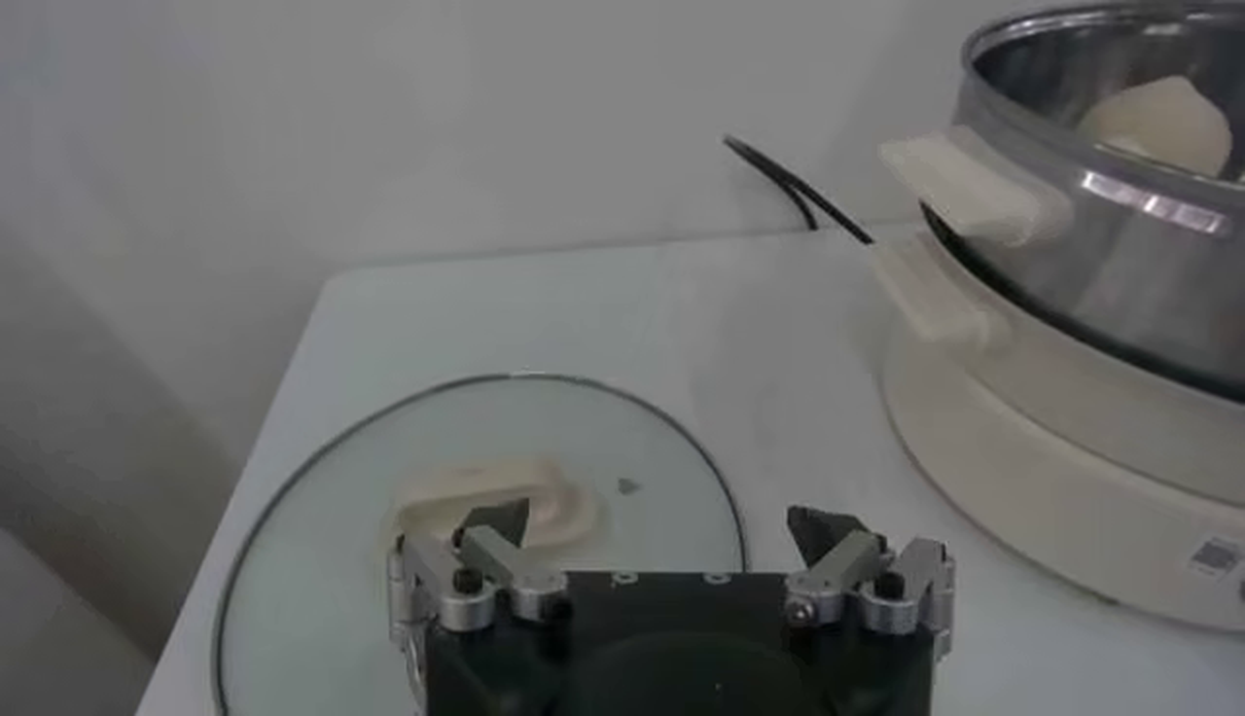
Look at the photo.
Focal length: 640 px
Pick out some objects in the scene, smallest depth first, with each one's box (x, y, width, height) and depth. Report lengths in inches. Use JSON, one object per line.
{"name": "glass pot lid", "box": [212, 376, 535, 340], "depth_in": 12.9}
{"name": "black power cord", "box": [724, 134, 149, 111], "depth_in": 19.4}

